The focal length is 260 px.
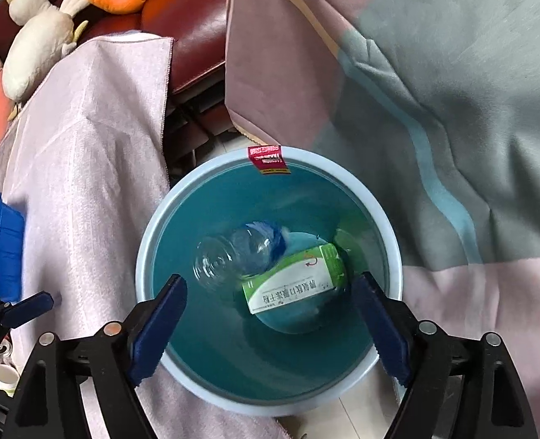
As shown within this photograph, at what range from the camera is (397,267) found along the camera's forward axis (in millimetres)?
164

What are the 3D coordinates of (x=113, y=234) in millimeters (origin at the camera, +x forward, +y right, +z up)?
(202, -144, -15)

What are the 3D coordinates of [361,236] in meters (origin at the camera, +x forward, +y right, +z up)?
(0.221, 0.083, -0.016)

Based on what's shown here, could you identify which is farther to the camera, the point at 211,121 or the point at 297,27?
the point at 211,121

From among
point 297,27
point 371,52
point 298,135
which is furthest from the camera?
point 298,135

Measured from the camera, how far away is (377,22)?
3.48 inches

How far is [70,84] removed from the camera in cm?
24.3

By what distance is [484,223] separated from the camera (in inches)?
3.86

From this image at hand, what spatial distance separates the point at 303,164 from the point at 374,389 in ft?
1.954

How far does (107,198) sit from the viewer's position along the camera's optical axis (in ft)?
0.687

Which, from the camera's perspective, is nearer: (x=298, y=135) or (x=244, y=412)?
(x=244, y=412)

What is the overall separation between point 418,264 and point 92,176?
297 millimetres

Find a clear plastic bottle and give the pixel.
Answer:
(234, 255)

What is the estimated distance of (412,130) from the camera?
0.115 meters

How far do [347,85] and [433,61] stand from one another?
0.074m

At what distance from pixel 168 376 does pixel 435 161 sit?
0.254 meters

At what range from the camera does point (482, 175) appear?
8.4 centimetres

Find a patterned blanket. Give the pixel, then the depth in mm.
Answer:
(462, 89), 71 mm

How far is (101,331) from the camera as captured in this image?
0.221 feet
